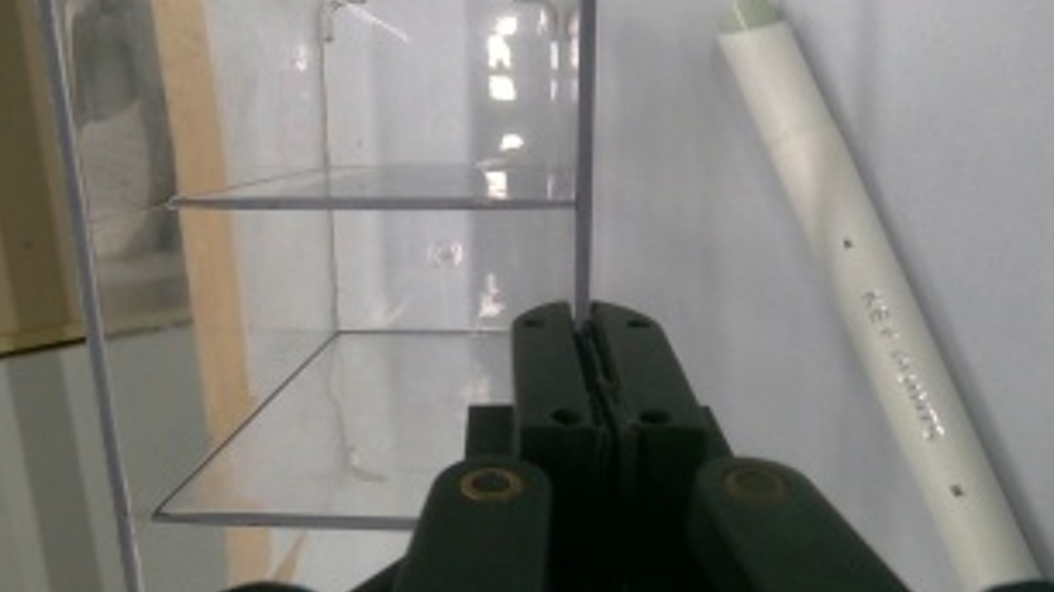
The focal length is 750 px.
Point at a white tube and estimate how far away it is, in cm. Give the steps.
Position in the image: (886, 321)
Endpoints: (841, 308), (903, 280)
Apparent size = √((903 - 841)² + (308 - 280)²) = 68 px
Physical size ≈ 1.2 cm
Depth = focal length · physical size / apparent size = 750 · 1.2 / 68 = 13.2 cm
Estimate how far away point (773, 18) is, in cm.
14.6
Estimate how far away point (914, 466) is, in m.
0.145
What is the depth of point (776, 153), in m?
0.148
